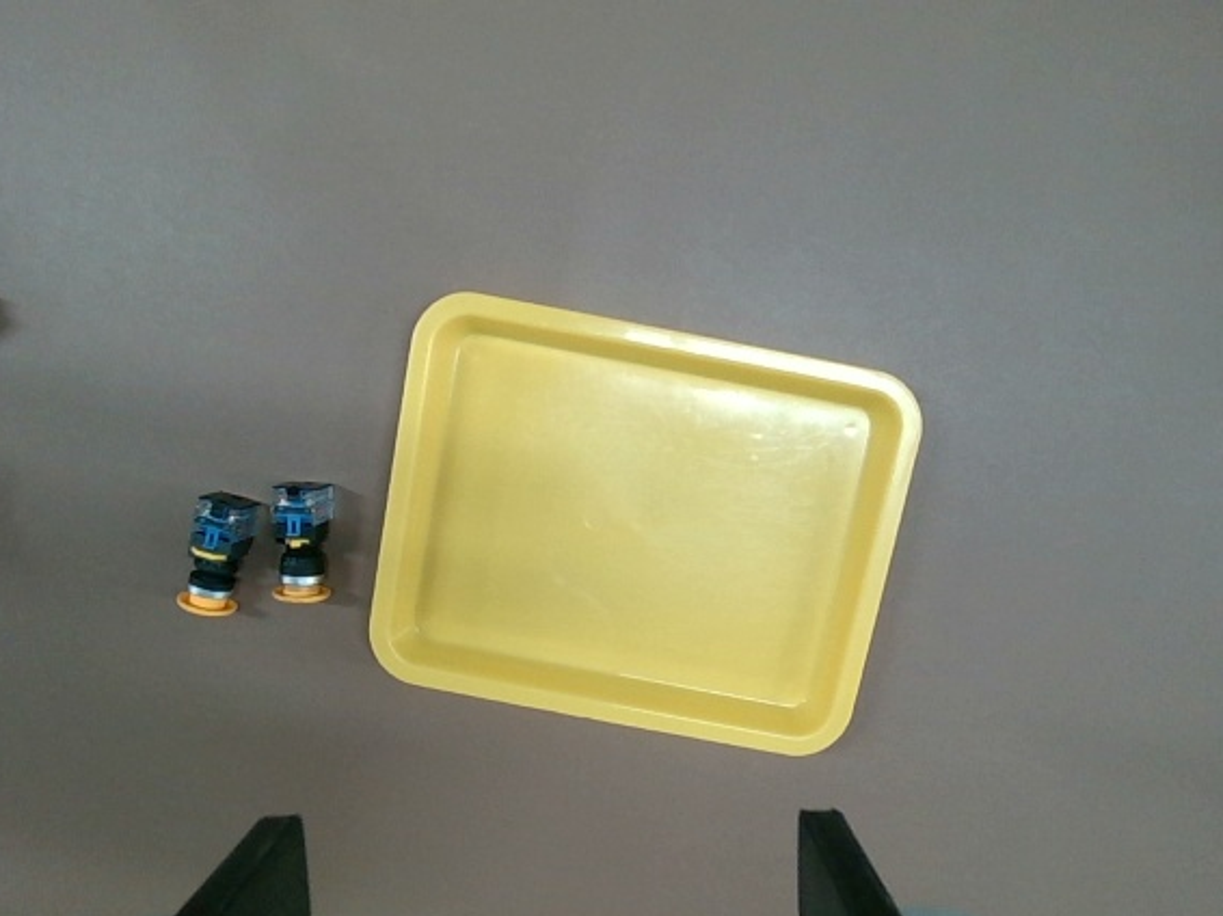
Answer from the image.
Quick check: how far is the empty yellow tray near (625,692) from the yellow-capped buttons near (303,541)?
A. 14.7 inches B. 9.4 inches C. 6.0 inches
B
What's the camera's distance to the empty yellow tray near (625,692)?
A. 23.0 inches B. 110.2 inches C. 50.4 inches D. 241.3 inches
A
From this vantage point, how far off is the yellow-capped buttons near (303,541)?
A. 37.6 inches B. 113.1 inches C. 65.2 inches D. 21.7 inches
D
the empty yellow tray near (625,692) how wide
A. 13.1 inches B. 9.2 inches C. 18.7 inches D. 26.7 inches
A
